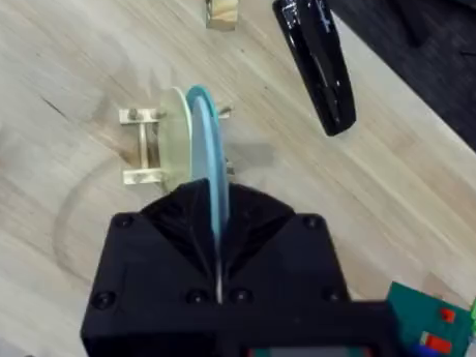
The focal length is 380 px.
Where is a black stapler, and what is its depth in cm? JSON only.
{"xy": [300, 8], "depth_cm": 43.2}
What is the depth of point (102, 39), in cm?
42.3
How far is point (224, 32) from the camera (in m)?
0.458
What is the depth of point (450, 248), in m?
0.550
